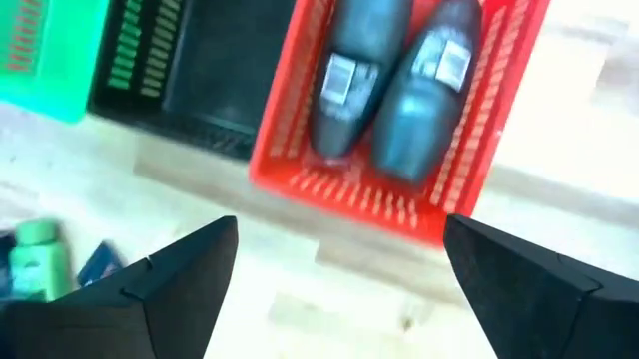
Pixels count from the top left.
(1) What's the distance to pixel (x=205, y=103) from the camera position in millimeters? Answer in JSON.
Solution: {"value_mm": 236}
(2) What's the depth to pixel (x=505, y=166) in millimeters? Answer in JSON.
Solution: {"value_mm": 207}
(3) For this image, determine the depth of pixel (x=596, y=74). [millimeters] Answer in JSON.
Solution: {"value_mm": 195}
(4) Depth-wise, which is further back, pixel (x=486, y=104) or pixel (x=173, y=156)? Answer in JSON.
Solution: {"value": "pixel (x=173, y=156)"}
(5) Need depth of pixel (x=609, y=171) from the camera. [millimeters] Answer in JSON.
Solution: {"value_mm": 197}
